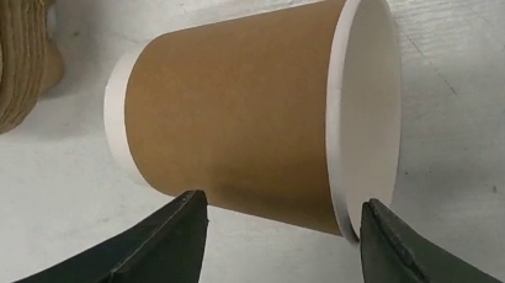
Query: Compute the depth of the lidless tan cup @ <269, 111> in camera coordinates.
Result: 139 mm.
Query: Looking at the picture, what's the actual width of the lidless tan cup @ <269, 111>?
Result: 70 mm.
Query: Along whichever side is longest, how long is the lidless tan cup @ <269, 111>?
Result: 110 mm.
